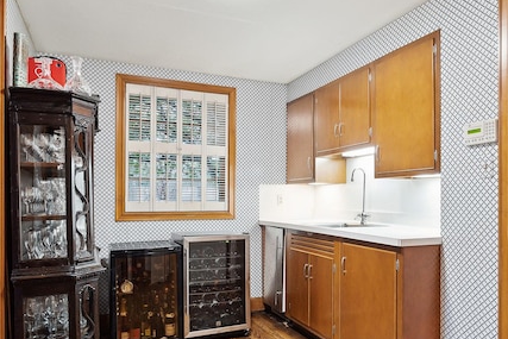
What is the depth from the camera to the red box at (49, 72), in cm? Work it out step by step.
Edge pixels: (27, 72), (67, 72)
Physical size parallel to the image plane ~ 23.0 cm
Apparent size = 67 - 27 = 40 px
Focal length ~ 420 px
Distance from the camera = focal length * physical size / apparent size = 420 * 23.0 / 40 = 241.5 cm
